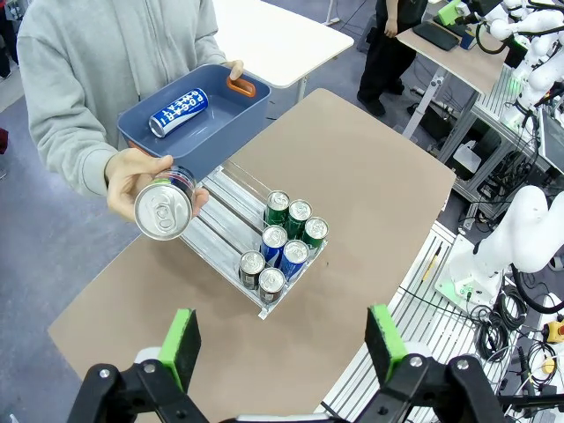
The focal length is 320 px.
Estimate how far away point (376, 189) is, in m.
0.918
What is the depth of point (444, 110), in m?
2.605
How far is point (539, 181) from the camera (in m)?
1.470
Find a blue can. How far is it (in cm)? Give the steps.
Location: (275, 237)
Edge pixels: (261, 242), (283, 248)
Apparent size = √((283 − 261)² + (248 − 242)²) = 23 px
Real size ≈ 4.5 cm
Distance from the camera = focal length × real size ÷ apparent size = 320 × 4.5 ÷ 23 = 62.6 cm
